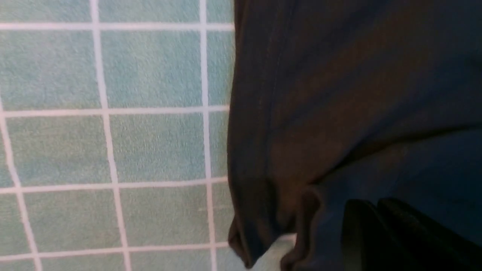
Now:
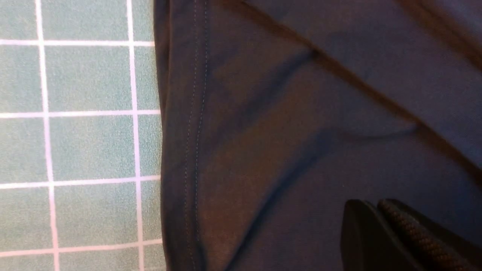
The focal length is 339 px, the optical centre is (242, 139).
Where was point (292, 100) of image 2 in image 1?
[403, 13]
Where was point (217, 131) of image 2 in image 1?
[302, 53]
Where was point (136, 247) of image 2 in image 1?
[204, 185]
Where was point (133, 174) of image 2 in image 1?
[200, 103]
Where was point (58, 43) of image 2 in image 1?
out of view
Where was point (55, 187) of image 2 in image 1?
[110, 116]
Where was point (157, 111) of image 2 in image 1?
[229, 25]
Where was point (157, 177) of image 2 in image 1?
[227, 106]
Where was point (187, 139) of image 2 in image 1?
[266, 62]
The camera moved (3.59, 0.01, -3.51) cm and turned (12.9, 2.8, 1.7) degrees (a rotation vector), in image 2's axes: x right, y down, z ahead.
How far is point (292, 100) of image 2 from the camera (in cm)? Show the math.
Same point in image 1: (403, 13)
Lens distortion: small
Corrected for the turn = (403, 13) rotated by (-12.9, -2.8, -1.7) degrees = (373, 92)
Shift in x = 373 − 292 = 81 px
Pixels from centre = 373 − 242 = 131 px
Depth = (focal length × move right − pixels from centre × move ahead) ÷ shift = (339 × 3.59 − 131 × (-3.51)) ÷ 81 = (1217.01 − (-459.81)) ÷ 81 = 1676.82 ÷ 81 = 20.7 cm
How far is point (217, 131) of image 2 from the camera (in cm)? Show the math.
Same point in image 1: (302, 53)
Lens distortion: small
Corrected for the turn = (302, 53) rotated by (-12.9, -2.8, -1.7) degrees = (282, 130)
Shift in x = 282 − 217 = 65 px
Pixels from centre = 282 − 242 = 40 px
Depth = (focal length × move right − pixels from centre × move ahead) ÷ shift = (339 × 3.59 − 40 × (-3.51)) ÷ 65 = (1217.01 − (-140.4)) ÷ 65 = 1357.41 ÷ 65 = 20.9 cm
